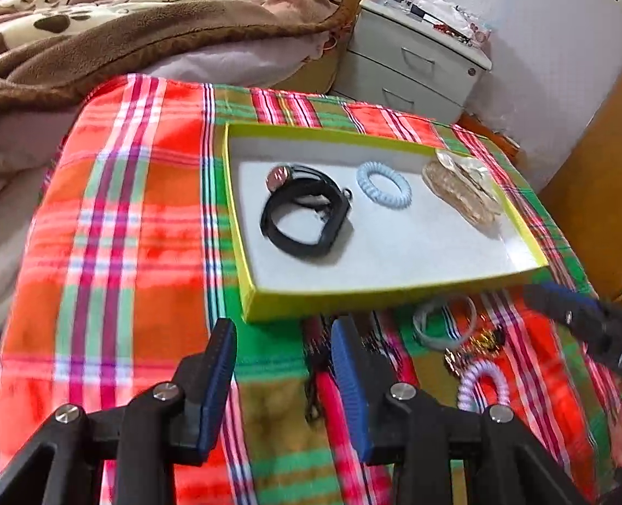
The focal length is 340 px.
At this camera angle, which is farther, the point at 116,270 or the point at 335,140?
the point at 335,140

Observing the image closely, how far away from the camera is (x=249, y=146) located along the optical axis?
10.21 inches

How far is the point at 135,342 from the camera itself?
0.152 m

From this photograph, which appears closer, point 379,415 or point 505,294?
point 379,415

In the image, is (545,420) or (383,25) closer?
(545,420)

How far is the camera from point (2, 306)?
233mm

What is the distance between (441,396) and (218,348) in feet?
0.516

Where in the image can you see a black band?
[306,220]

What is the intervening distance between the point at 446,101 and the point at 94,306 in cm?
98.0

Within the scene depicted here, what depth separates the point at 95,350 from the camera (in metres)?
0.141

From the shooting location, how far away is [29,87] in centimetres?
24.5

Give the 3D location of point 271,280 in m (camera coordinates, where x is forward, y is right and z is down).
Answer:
(0.203, -0.024, 0.017)

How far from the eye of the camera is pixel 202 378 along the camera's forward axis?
0.279 ft

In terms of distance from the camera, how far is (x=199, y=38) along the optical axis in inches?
16.69

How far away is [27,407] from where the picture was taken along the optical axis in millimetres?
107

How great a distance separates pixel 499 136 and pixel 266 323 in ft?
4.150

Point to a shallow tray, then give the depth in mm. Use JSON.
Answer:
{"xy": [396, 297], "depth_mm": 196}

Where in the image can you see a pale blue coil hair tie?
(383,183)

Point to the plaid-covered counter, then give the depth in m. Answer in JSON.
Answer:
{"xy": [111, 258], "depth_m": 0.175}

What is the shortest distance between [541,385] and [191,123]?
37.7cm

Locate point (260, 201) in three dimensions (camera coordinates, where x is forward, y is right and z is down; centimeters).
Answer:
(24.1, -3.6, -3.7)
